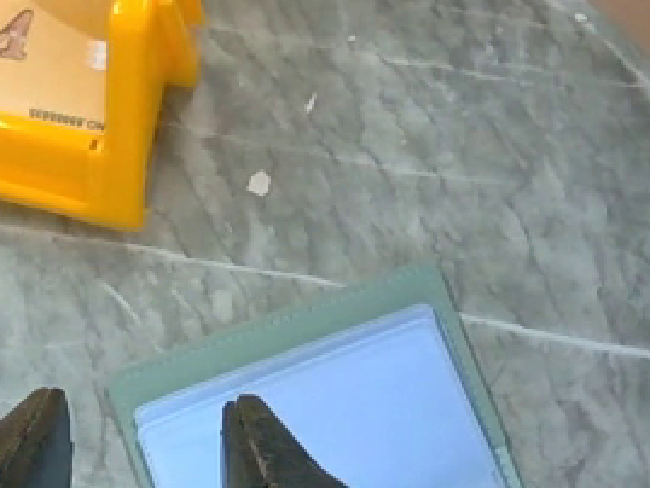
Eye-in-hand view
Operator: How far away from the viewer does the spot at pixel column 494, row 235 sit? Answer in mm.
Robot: Close to 296 mm.
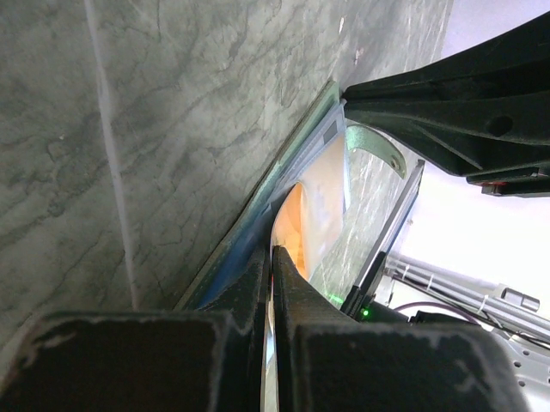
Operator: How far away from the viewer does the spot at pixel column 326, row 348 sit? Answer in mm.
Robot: Close to 34 mm.
